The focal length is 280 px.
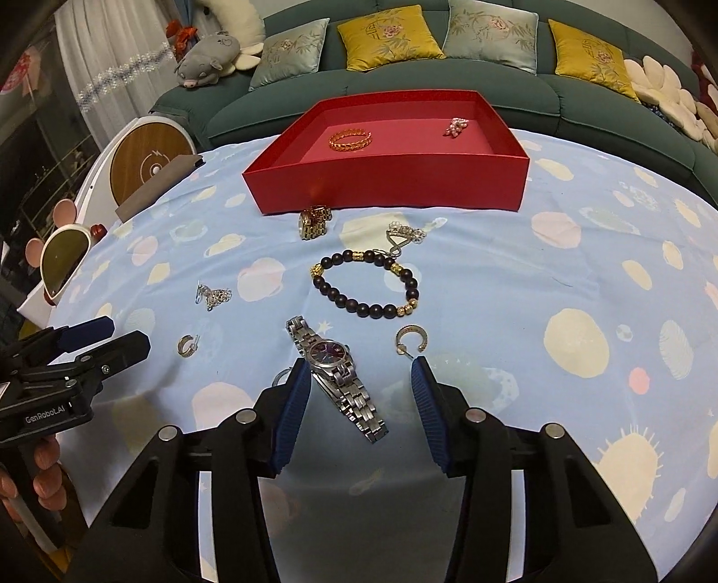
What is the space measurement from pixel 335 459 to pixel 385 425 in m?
0.030

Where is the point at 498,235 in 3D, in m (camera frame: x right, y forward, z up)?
(0.102, 0.181, 0.041)

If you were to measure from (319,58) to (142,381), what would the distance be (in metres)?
1.392

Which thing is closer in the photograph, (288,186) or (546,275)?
(546,275)

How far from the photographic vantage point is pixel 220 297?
198 mm

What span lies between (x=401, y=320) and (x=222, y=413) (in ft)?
0.398

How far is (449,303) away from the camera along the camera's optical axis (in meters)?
0.157

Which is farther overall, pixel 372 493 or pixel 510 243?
pixel 510 243

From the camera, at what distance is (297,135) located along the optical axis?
0.303 metres

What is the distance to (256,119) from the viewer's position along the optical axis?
34.62 inches

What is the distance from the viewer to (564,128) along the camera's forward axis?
571 mm

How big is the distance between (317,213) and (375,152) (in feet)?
0.434

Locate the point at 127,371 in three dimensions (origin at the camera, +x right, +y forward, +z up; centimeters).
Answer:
(-20.1, 16.9, -7.0)

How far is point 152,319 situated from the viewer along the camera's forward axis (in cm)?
20.0

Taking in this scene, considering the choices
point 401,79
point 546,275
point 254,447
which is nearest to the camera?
point 254,447

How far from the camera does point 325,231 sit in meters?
0.219

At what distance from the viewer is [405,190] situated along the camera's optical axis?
20.5cm

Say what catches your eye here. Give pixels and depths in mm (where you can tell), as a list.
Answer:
- gold watch (314, 221): 217 mm
- silver watch (334, 363): 140 mm
- gold bangle (351, 138)
- gold hoop earring (186, 346)
- red tray (386, 189): 207 mm
- dark bead bracelet (366, 283)
